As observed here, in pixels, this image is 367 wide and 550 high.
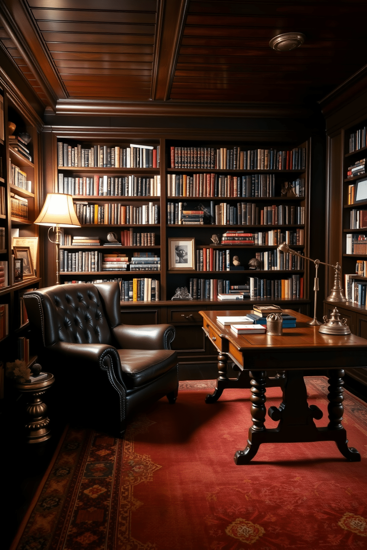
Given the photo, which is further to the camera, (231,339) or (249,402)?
(249,402)

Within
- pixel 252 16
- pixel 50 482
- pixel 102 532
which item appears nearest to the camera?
pixel 102 532

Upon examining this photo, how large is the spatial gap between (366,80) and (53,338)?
10.7ft

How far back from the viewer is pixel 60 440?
8.80 ft

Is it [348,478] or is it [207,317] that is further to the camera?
[207,317]

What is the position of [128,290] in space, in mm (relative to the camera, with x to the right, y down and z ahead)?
(-580, 166, 4469)

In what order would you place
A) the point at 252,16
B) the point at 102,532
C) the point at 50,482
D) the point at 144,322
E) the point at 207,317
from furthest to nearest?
1. the point at 144,322
2. the point at 207,317
3. the point at 252,16
4. the point at 50,482
5. the point at 102,532

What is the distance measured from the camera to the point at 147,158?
446 centimetres

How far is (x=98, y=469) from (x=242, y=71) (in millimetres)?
3183

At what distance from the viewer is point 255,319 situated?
9.23 ft

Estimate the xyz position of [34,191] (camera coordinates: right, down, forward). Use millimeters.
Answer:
(-1472, -823, 4172)

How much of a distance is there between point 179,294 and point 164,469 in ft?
7.74

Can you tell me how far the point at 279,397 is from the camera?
343cm

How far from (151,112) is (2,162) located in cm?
173

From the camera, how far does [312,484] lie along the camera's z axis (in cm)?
216

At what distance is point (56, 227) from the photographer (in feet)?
13.6

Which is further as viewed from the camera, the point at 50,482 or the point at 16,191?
the point at 16,191

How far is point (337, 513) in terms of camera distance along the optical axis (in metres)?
1.91

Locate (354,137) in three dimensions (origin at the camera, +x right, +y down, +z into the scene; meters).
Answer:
(1.63, -1.31, 4.03)

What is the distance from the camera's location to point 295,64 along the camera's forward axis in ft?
11.1

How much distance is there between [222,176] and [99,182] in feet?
4.32

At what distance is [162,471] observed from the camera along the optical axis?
2307 mm

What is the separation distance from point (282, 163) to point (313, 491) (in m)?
3.39
